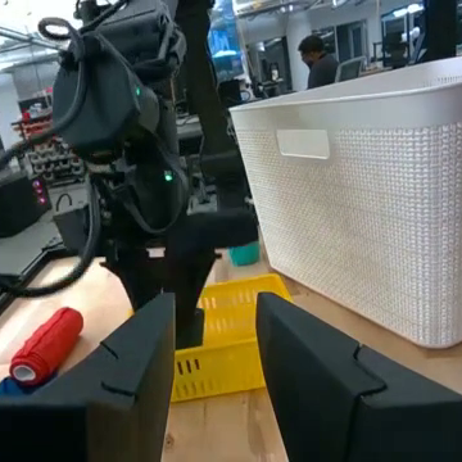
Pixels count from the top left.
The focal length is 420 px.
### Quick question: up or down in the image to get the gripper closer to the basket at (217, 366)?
down

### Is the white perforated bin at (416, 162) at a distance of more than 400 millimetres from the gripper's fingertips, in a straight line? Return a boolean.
false

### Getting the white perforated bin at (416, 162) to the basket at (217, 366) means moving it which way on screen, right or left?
left

